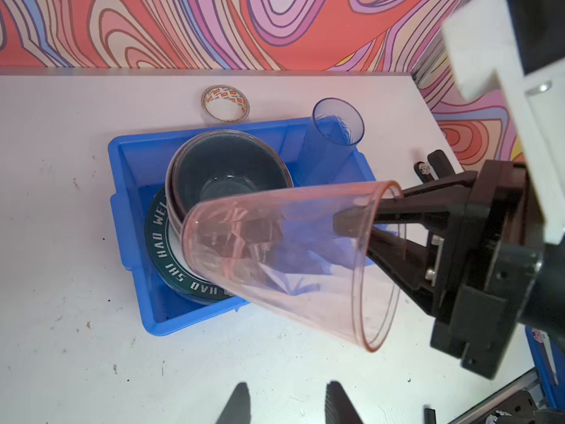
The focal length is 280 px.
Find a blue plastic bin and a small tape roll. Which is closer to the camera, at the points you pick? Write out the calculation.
Blue plastic bin: pixel (140, 154), depth ≈ 38.0 cm
Small tape roll: pixel (225, 103), depth ≈ 54.8 cm
Compare the depths: 38.0 < 54.8
Closer: blue plastic bin
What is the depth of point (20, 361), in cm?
32.7
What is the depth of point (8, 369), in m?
0.32
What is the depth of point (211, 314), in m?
0.31
